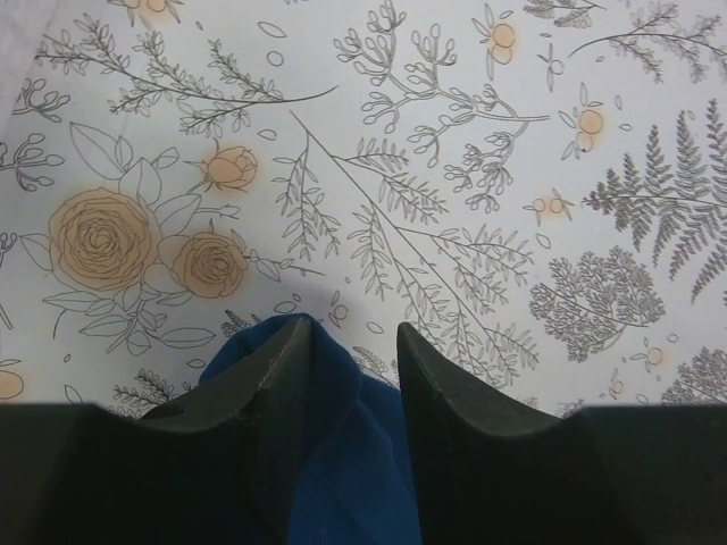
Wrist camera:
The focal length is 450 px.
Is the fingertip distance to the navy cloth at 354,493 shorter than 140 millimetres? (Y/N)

Y.

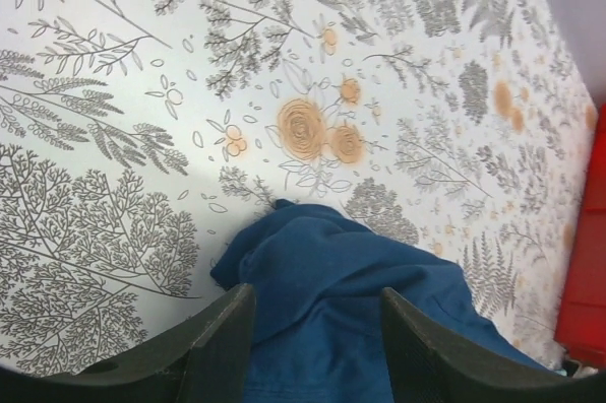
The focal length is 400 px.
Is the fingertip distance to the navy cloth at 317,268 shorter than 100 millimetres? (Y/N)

Y.

